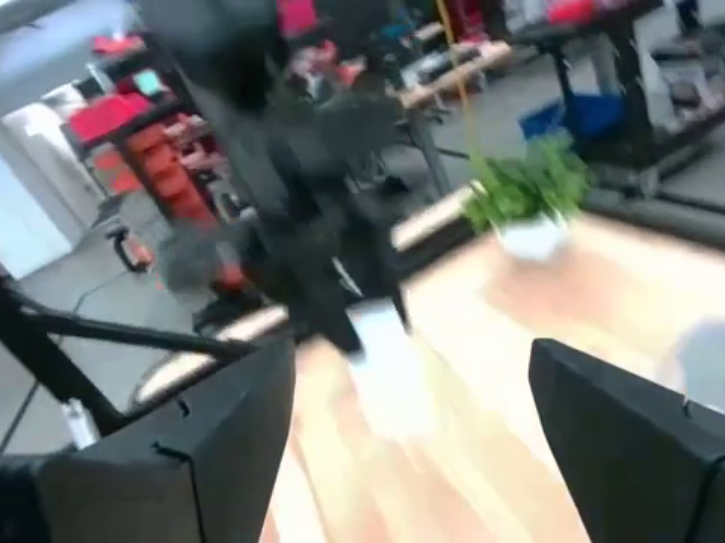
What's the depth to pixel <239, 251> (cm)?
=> 25.8
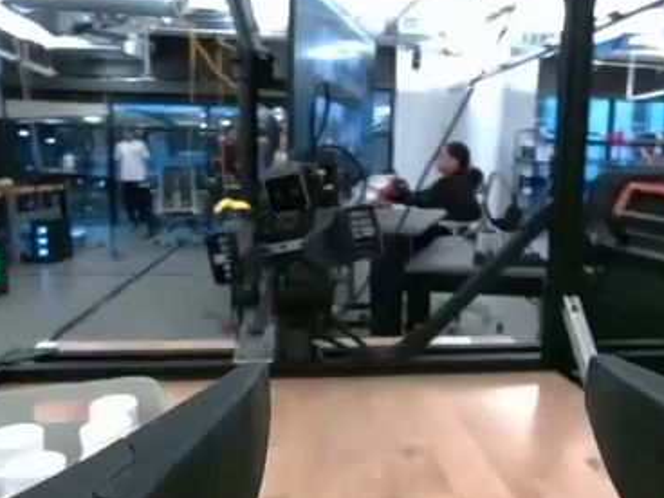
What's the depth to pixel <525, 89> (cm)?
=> 483.2
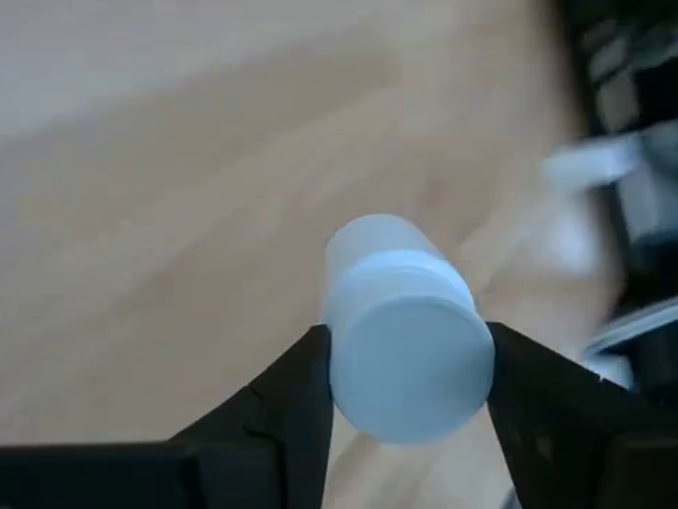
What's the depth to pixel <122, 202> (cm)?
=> 21.4
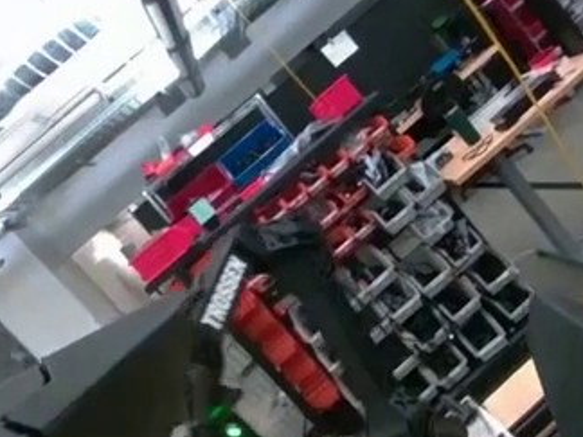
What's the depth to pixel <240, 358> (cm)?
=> 285.0
